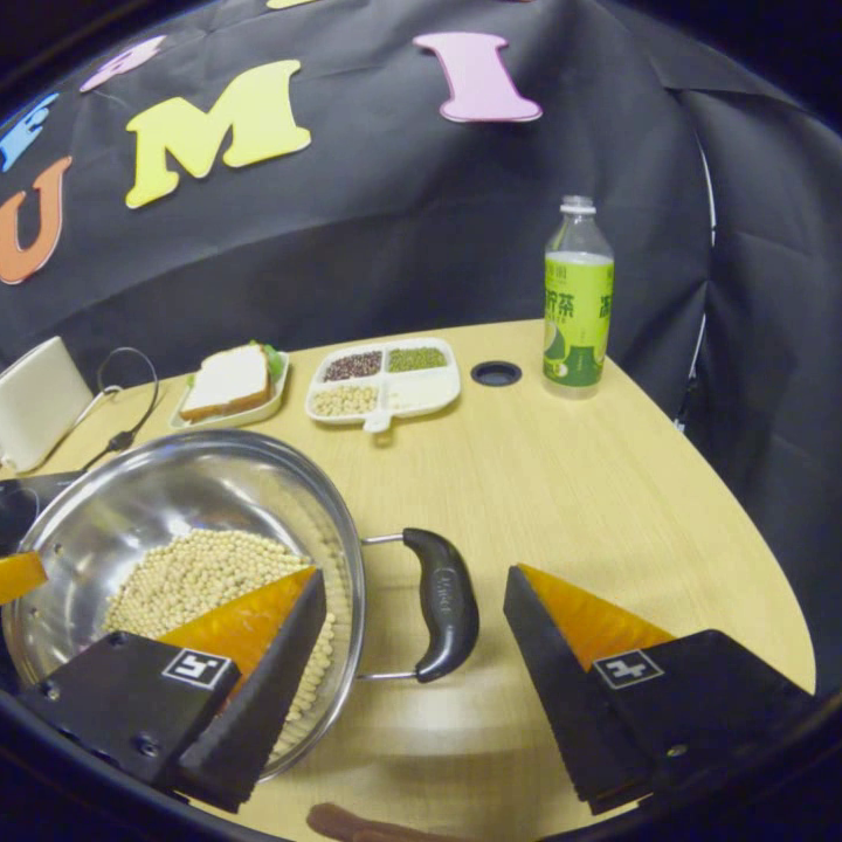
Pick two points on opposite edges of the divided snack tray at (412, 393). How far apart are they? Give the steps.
Real span: about 16.3 cm
Opposite edges: (307, 396), (460, 376)
Apparent span = sqrt((460 - 307)^2 + (396 - 376)^2) = 154 px
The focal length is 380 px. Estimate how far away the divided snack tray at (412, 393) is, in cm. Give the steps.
Distance from the camera = focal length * real span / apparent span = 380 * 16.3 / 154 = 40.2 cm
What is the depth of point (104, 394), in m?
0.521
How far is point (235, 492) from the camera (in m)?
0.242
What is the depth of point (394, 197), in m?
0.496
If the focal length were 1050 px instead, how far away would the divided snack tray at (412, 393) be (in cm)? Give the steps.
Distance from the camera = focal length * real span / apparent span = 1050 * 16.3 / 154 = 111.1 cm
